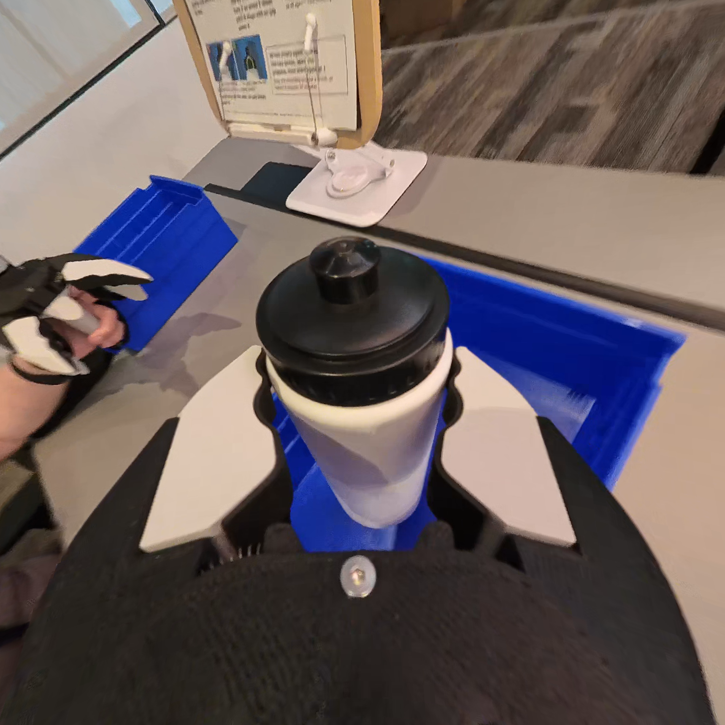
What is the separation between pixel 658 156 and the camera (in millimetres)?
1190

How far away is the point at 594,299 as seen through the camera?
30.1 cm

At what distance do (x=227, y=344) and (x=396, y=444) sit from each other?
40.5 cm

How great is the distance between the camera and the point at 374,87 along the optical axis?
29.0cm

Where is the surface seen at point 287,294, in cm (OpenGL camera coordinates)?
(-2.5, 2.3, -10.1)

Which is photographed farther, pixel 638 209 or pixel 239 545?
pixel 638 209

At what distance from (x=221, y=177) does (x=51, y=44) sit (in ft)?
8.27

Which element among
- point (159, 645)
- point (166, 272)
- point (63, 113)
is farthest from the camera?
point (63, 113)

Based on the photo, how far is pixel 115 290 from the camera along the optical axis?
356 millimetres

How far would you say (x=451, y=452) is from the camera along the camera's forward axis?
3.05 inches

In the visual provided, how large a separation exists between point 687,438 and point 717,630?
0.12 m

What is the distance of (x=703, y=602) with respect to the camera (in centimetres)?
19.3

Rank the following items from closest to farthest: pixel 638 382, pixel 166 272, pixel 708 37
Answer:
pixel 638 382, pixel 166 272, pixel 708 37

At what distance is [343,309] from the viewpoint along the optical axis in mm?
92

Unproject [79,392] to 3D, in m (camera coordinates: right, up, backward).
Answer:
(-0.476, -0.050, -0.515)

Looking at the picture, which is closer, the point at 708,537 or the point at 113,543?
the point at 113,543

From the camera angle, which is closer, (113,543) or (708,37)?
(113,543)

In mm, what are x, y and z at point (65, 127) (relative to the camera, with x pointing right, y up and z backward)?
(-1987, 1578, -2052)

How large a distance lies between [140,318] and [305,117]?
386 mm

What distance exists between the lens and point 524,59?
181.1cm

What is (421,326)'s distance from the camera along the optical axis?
9.1cm

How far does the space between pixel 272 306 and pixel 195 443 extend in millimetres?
46

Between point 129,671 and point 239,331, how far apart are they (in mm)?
453
